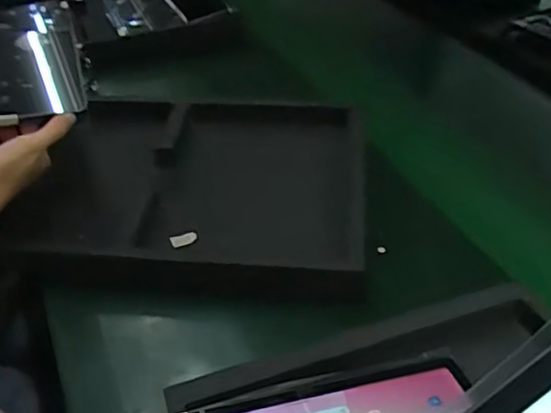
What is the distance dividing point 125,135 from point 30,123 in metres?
0.156

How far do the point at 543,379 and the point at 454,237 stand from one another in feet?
1.382

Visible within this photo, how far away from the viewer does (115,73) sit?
88.5 centimetres

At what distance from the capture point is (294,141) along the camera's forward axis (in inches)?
27.91

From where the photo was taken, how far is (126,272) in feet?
1.747

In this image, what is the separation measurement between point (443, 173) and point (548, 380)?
83.9 centimetres

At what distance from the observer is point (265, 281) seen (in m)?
0.532

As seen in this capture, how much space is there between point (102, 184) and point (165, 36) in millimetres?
393

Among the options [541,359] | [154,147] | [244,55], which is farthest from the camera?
[244,55]

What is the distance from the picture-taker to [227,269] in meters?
0.532

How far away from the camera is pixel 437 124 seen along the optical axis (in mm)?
995

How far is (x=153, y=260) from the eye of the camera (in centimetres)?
53.7

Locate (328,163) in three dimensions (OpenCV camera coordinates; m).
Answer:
(0.052, -0.043, 0.645)

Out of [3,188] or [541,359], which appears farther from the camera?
[3,188]

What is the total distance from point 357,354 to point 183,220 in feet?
0.778

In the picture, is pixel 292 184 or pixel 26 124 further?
pixel 292 184

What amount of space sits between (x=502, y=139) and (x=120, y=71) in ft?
1.864

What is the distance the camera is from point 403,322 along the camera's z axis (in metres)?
0.473

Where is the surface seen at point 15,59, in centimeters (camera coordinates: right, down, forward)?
(-25.8, -14.5, 62.5)

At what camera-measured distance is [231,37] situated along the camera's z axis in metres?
0.957

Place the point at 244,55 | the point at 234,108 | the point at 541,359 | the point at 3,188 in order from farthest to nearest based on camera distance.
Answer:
1. the point at 244,55
2. the point at 234,108
3. the point at 3,188
4. the point at 541,359

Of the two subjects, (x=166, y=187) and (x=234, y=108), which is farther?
(x=234, y=108)

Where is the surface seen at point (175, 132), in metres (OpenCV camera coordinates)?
(-0.113, -0.082, 0.710)
